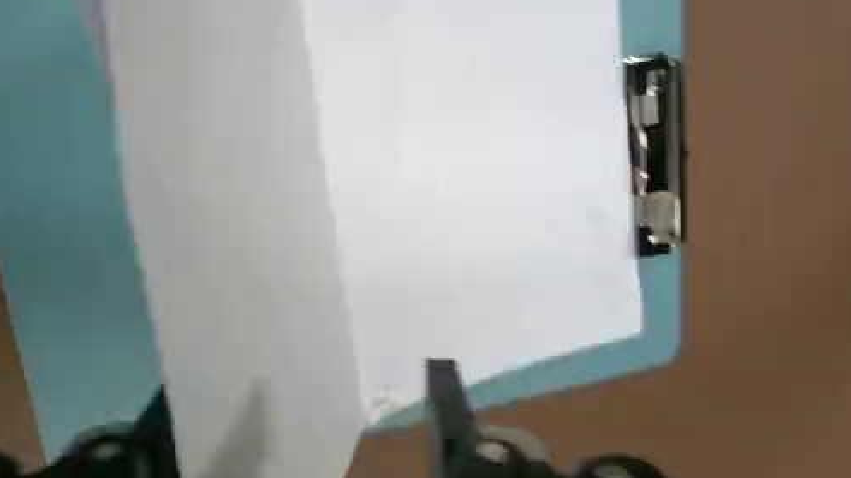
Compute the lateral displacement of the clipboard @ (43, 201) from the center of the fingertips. It comes to 11.7 centimetres to the left.
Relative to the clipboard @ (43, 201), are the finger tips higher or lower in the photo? The finger tips are lower in the photo.
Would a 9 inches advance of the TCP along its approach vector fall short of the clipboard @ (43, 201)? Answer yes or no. no
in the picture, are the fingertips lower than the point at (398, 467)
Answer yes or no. No.
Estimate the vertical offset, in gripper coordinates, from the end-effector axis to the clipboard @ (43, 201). The gripper should go 2.6 centimetres up.
